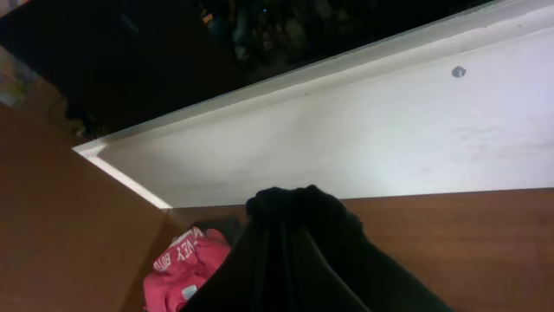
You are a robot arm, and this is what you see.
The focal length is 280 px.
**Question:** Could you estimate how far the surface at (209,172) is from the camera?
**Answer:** 33.7 inches.

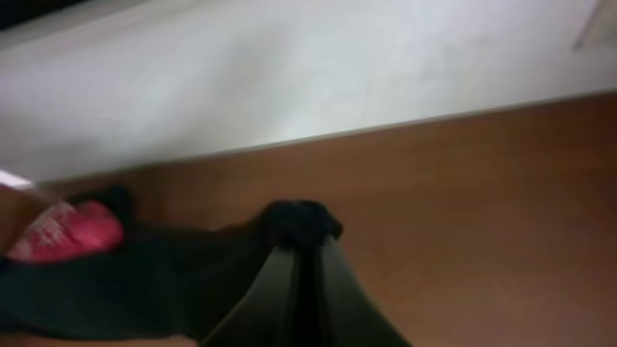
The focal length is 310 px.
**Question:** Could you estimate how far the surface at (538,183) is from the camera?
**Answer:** 21.5 inches.

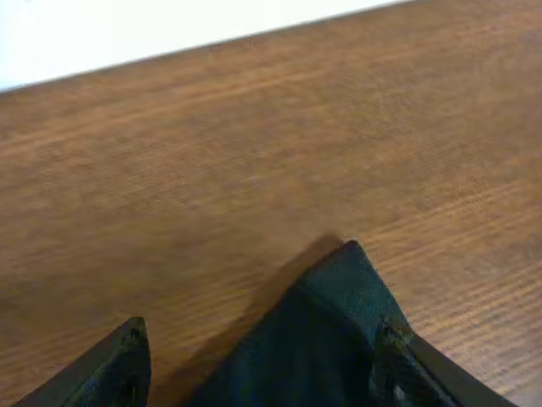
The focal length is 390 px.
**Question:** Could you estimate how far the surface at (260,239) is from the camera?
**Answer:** 4.9 inches.

